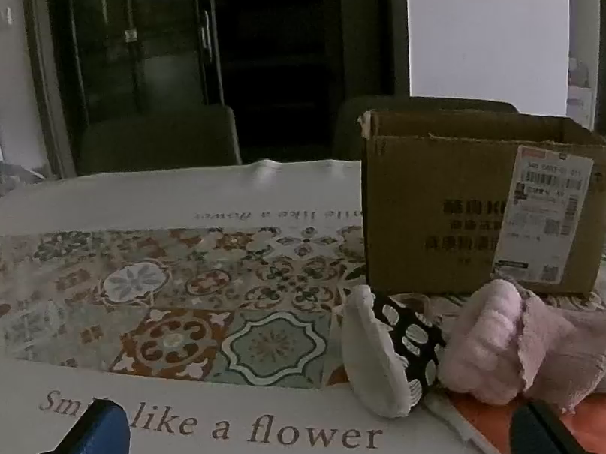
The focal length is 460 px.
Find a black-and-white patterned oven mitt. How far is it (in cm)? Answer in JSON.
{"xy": [393, 347], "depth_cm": 29.6}
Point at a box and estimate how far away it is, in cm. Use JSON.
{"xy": [438, 181], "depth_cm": 37.5}
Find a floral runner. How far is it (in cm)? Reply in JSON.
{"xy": [213, 302], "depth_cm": 45.2}
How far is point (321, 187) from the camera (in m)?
0.725
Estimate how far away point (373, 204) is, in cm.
39.4
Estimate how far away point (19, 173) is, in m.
1.701
